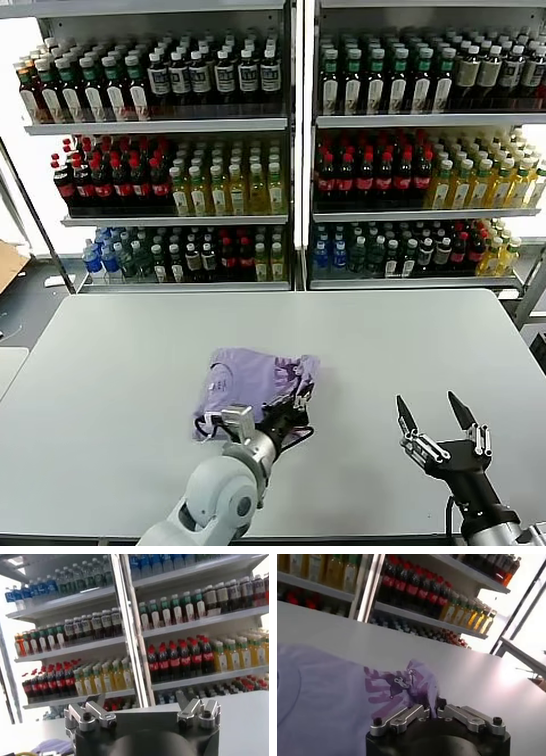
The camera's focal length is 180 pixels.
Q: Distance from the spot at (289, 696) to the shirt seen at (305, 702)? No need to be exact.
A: 0.02 meters.
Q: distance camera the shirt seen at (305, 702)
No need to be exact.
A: 0.21 meters.
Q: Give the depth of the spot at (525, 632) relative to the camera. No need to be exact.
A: 2.53 meters.
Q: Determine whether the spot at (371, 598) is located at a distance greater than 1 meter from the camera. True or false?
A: False.
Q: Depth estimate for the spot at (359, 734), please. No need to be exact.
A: 0.22 meters.
